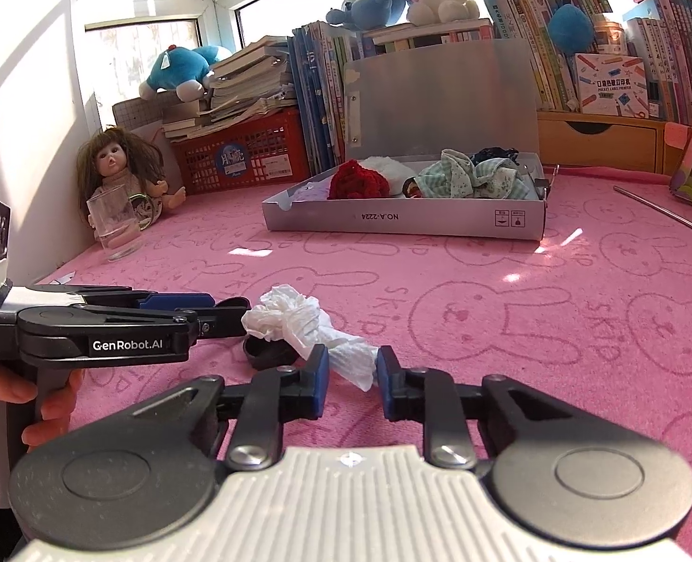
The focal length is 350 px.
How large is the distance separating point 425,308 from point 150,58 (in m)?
0.923

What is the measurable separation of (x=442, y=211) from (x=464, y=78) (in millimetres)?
306

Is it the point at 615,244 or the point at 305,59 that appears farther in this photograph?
the point at 305,59

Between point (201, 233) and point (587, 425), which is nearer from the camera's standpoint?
point (587, 425)

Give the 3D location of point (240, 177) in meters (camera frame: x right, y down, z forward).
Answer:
(-0.229, -0.222, 0.712)

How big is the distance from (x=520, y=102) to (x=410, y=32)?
0.724ft

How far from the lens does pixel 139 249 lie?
475 mm

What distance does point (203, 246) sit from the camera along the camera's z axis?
0.412 m

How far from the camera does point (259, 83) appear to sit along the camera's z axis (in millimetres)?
573

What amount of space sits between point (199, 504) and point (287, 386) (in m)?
0.052

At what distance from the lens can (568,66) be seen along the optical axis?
404 mm

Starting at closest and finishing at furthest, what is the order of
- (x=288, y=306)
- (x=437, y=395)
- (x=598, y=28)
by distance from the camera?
(x=437, y=395) → (x=288, y=306) → (x=598, y=28)

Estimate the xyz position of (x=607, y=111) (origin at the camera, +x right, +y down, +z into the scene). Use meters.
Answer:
(0.388, -0.249, 0.367)

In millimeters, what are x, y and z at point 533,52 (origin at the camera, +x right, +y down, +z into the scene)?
(307, -372, 424)

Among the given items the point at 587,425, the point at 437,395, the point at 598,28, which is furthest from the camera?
the point at 598,28

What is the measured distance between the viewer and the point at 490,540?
0.036 meters

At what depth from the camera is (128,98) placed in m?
0.645

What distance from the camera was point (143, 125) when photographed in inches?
27.00

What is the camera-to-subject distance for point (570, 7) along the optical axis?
1.045 feet

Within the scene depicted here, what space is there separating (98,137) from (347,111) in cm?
49.6

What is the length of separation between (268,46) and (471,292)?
22.68 inches

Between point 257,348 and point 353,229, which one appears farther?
point 353,229

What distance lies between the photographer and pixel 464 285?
0.768 ft
